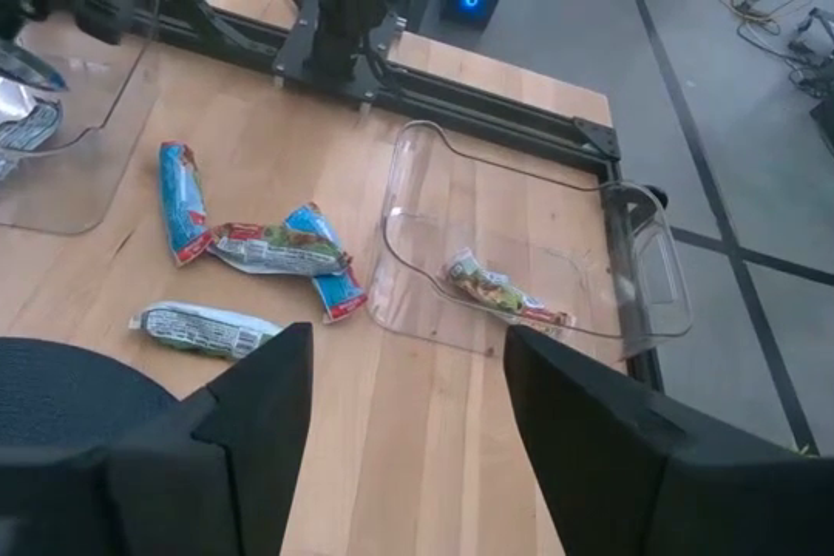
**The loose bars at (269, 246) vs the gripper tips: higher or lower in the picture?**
higher

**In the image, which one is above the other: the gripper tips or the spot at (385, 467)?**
the gripper tips

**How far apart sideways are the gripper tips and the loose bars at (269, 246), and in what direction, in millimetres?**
90 mm left

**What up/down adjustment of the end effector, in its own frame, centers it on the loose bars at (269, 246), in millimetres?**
72 mm down

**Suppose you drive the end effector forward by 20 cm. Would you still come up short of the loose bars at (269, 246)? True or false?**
true

